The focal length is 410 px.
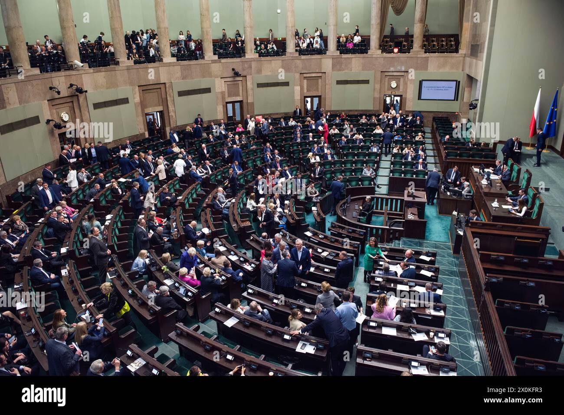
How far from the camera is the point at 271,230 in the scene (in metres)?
11.3

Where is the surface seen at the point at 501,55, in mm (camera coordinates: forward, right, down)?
(16625, 8831, -6111)

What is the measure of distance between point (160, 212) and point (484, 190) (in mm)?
9555

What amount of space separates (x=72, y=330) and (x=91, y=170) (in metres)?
9.17

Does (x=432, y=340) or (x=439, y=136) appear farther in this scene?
(x=439, y=136)

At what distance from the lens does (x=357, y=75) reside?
24.9m

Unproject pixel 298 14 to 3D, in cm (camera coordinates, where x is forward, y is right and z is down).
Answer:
(2730, 107, -1275)

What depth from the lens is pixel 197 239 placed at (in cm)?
1030

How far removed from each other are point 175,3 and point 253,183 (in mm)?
15855

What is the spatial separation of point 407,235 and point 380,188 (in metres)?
4.01

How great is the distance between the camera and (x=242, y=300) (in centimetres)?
891

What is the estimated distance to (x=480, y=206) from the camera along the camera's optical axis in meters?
12.6

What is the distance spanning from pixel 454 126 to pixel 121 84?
16086 millimetres

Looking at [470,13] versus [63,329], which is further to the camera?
[470,13]

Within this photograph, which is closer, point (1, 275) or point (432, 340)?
point (432, 340)

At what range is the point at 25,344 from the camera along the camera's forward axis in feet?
21.9

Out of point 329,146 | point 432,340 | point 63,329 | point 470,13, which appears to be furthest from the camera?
point 470,13

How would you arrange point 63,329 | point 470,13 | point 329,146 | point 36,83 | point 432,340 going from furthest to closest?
point 470,13 → point 329,146 → point 36,83 → point 432,340 → point 63,329

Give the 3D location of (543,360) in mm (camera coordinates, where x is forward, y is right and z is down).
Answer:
(5973, 3780, 2208)

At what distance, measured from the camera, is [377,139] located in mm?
19578

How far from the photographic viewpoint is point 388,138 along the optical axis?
1858cm

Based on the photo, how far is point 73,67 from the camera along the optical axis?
53.6 ft

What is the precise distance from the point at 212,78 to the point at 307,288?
16751mm
